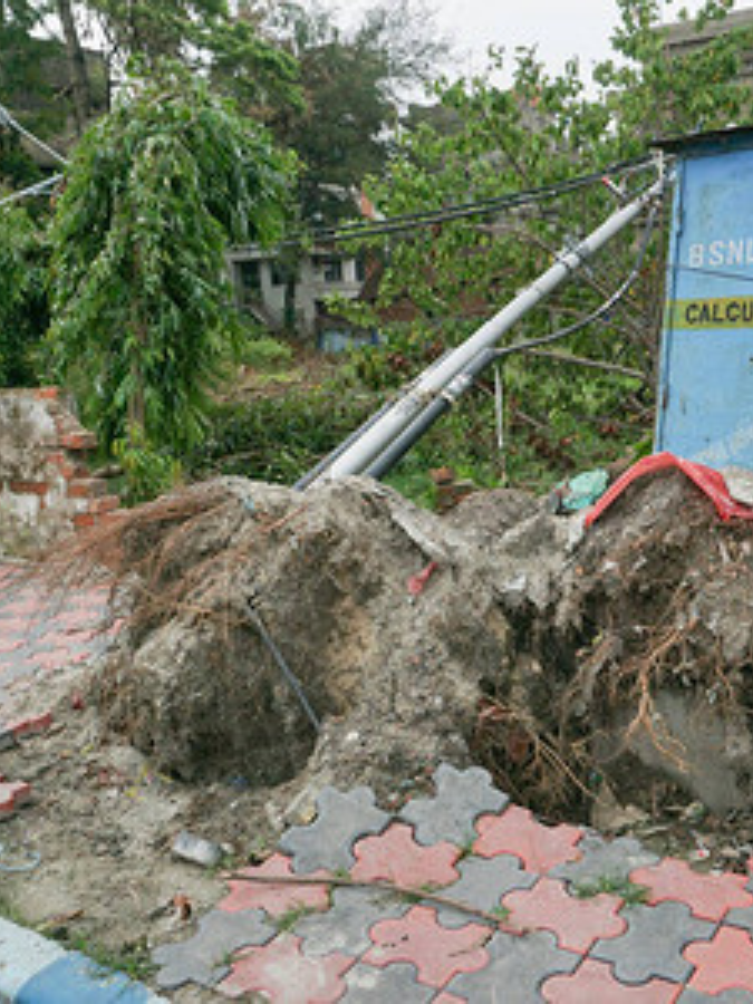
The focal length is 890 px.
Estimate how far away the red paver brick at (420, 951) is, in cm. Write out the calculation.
Edge pixels: (373, 928), (484, 965)
Actual size ≈ 30.4 cm
Size in the image = √((484 - 373)² + (965 - 928)²) = 117 px
Distance from the camera = focal length · actual size / size in the image = 890 · 30.4 / 117 = 231.2 cm
